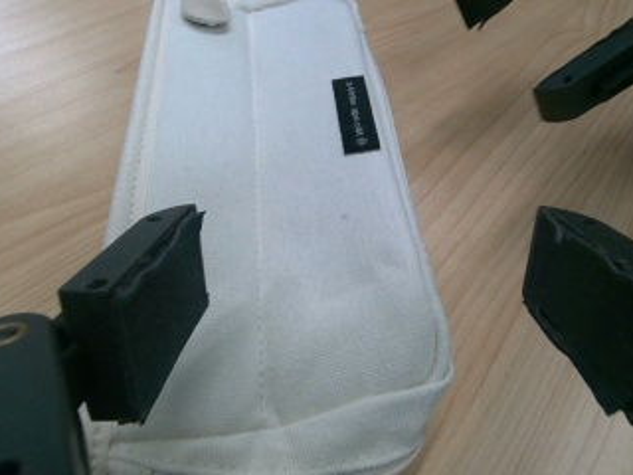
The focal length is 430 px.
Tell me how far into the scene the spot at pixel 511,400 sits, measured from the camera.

15.7 centimeters

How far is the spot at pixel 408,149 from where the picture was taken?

22.5 centimeters

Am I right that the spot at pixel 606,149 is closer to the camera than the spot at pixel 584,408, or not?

no

